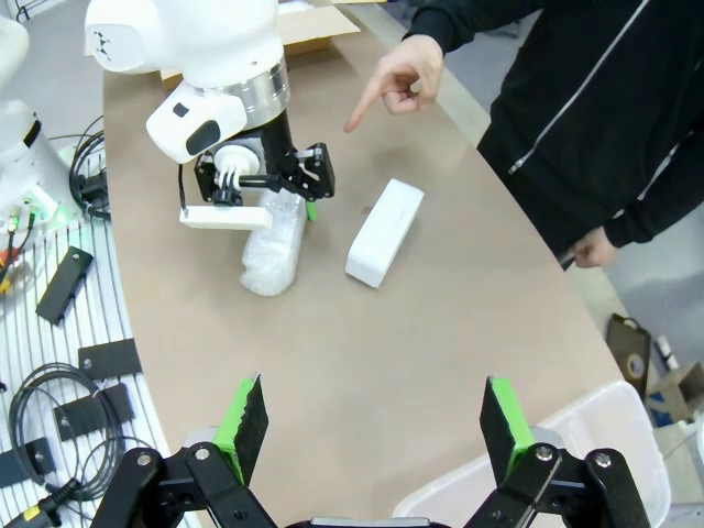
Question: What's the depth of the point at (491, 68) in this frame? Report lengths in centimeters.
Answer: The point at (491, 68) sits about 221.1 centimeters away.

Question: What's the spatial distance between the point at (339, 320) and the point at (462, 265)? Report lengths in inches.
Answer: Roughly 7.5 inches in a straight line.

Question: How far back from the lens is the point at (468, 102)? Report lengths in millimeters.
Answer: Around 2011 millimeters.

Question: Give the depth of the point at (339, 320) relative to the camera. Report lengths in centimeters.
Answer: 49.2 centimeters from the camera.

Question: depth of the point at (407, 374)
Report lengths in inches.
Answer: I'd estimate 18.5 inches.

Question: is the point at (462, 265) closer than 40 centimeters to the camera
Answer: no

